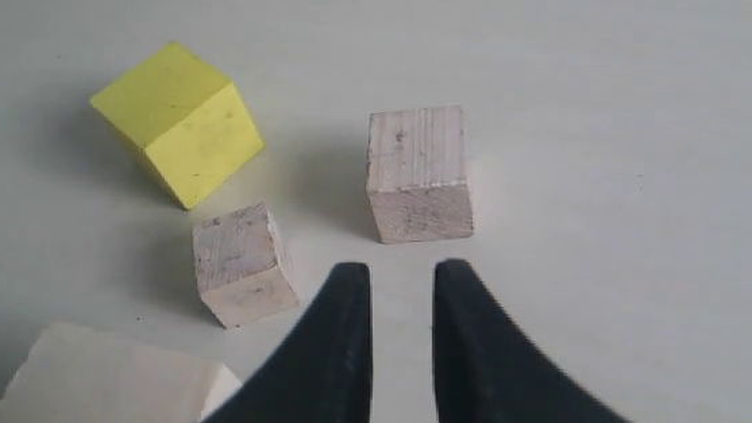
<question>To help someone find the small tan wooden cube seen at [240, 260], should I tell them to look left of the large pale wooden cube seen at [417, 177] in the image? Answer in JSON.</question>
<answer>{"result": "yes"}</answer>
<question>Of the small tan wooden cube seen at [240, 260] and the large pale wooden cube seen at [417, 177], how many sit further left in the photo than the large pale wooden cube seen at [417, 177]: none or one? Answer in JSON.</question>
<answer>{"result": "one"}</answer>
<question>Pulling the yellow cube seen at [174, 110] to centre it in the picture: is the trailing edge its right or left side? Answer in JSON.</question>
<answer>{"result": "left"}</answer>
